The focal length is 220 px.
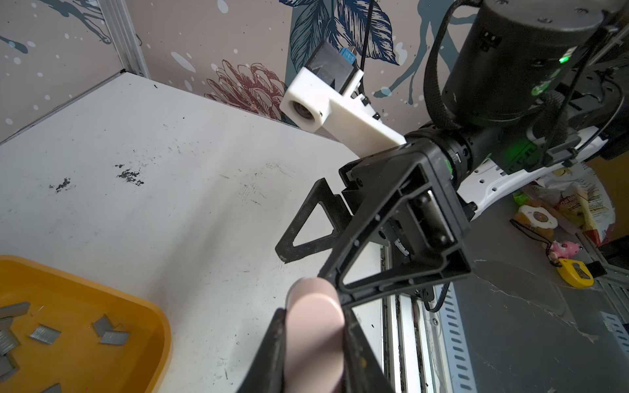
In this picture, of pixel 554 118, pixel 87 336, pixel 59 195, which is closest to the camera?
pixel 554 118

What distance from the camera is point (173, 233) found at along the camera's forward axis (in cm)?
36.2

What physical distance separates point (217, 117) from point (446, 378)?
652 mm

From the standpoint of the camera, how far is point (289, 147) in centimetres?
54.6

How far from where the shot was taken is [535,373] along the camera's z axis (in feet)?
1.154

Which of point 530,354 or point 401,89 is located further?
point 401,89

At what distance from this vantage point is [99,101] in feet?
1.624

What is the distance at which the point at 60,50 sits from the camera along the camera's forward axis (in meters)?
0.462

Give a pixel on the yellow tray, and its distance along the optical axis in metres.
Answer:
(136, 306), 0.250 metres

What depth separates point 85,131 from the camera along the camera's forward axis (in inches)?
17.35

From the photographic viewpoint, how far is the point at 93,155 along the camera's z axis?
0.414 m

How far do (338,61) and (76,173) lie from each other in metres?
0.495

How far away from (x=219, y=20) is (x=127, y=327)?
56.6 cm

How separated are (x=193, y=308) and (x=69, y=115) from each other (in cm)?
47.1

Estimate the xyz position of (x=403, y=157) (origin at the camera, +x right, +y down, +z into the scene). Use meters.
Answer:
(0.045, -0.016, 0.111)

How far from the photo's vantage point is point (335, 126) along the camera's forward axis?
0.539 feet

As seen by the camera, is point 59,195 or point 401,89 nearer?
point 59,195

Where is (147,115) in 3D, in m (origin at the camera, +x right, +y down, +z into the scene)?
(-0.376, -0.163, 0.504)
